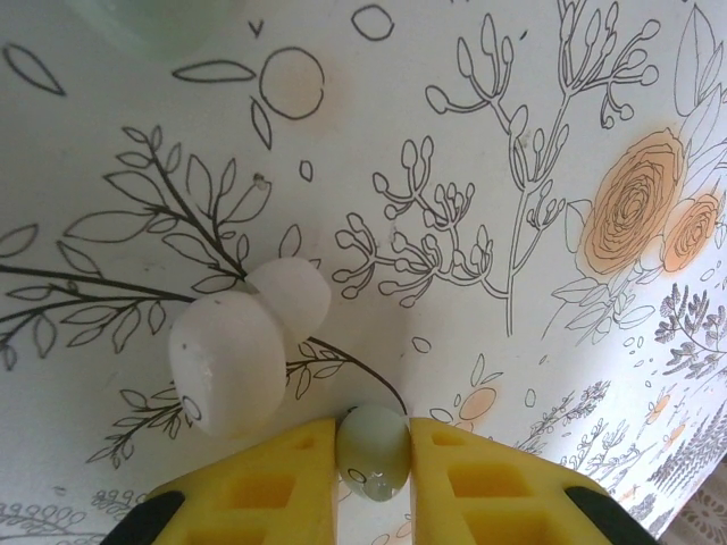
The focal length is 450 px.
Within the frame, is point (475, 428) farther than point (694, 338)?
No

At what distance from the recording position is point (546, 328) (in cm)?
11.9

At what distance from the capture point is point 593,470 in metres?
0.197

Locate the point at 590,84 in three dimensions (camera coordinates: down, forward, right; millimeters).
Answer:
(-37, 86, 44)

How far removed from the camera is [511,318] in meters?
0.109

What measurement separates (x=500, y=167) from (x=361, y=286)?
3.5cm

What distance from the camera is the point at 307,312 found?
6.4 cm

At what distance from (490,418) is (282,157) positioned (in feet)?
0.322

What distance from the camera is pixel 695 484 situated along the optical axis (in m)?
0.344

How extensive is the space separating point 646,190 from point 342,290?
0.289 feet

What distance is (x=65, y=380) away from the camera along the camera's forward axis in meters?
0.060

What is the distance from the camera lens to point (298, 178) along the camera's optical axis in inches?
2.52

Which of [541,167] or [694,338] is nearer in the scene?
[541,167]

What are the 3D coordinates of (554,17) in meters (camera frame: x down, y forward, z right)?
(-0.043, 0.074, 0.032)

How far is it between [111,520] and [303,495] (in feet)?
0.124

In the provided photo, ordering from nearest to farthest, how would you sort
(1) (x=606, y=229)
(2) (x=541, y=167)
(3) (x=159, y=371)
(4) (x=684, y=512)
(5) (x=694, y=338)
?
(3) (x=159, y=371) → (2) (x=541, y=167) → (1) (x=606, y=229) → (5) (x=694, y=338) → (4) (x=684, y=512)

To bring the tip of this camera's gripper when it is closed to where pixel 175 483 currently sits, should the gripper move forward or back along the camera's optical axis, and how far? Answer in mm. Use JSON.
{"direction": "back", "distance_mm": 27}

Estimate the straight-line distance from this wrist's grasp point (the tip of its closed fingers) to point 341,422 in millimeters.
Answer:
8

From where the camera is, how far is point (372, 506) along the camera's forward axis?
11.5cm

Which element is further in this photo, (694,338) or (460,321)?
(694,338)

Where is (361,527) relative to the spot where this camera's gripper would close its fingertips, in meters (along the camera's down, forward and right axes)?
(0.032, 0.024, -0.003)

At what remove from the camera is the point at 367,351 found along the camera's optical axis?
88mm

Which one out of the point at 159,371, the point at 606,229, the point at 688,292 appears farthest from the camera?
the point at 688,292

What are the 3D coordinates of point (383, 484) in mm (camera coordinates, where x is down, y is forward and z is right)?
(41, 86, 3)

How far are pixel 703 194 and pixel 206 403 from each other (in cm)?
14.8

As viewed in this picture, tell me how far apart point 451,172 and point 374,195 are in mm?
16

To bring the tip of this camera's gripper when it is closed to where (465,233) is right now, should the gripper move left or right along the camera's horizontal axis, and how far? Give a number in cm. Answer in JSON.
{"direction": "right", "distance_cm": 1.8}
